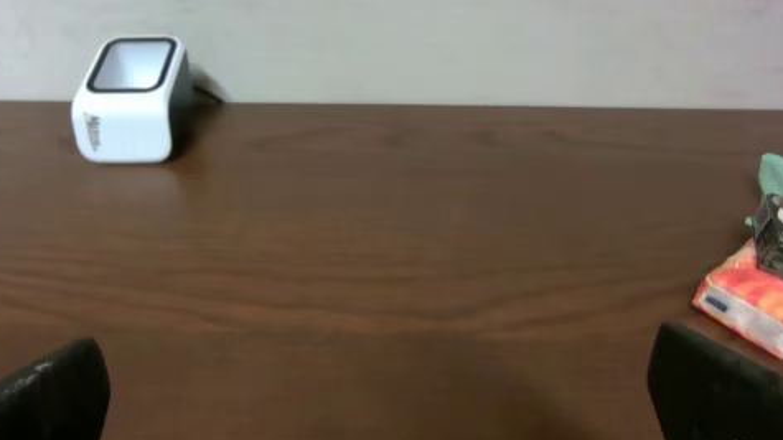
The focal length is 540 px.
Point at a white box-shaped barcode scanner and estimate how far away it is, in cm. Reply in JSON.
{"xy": [134, 98], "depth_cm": 46.8}
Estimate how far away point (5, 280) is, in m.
0.365
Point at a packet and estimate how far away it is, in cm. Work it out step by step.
Location: (772, 310)
Edge pixels: (741, 335), (779, 278)
Span in pixels = √((779 - 741)² + (335 - 278)²) = 69 px
Real span ≈ 4.1 cm
Distance = focal length × real span / span in pixels = 540 × 4.1 / 69 = 32.1 cm
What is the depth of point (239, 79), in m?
0.609
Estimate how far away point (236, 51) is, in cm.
59.2
